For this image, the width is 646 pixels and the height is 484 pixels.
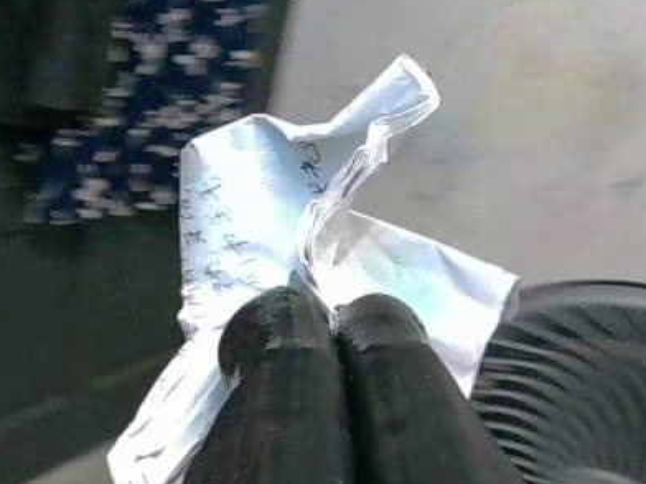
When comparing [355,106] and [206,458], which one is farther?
[355,106]

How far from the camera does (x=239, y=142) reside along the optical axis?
12.8cm

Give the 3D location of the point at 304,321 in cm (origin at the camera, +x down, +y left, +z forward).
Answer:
(1.0, 0.2, 8.4)

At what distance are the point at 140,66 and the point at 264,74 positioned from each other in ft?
1.16

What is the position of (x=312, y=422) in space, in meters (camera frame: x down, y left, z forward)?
(0.017, 0.001, 0.063)

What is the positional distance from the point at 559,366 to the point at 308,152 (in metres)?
0.30

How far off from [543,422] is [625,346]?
0.199 ft

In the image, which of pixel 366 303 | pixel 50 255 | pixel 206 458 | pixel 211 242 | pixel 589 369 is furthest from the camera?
pixel 50 255

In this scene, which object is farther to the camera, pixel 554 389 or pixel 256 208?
pixel 554 389

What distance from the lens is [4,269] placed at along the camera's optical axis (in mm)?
907

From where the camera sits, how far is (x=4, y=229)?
2.919 ft

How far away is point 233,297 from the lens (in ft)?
0.41

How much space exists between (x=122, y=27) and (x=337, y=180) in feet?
2.79

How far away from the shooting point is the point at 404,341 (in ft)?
0.26

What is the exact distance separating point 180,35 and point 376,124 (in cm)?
93.2

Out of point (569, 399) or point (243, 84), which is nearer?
point (569, 399)

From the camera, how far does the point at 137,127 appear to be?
0.97 metres

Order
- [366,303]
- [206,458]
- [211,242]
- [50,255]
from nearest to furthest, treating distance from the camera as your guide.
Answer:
[206,458] < [366,303] < [211,242] < [50,255]

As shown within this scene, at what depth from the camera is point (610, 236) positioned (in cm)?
102.6

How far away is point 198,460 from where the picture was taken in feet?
0.21

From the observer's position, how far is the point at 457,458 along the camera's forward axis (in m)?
0.06

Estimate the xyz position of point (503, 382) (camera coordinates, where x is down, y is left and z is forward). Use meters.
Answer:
(0.082, -0.103, 0.389)

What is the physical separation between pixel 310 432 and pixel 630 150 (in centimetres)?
104.3
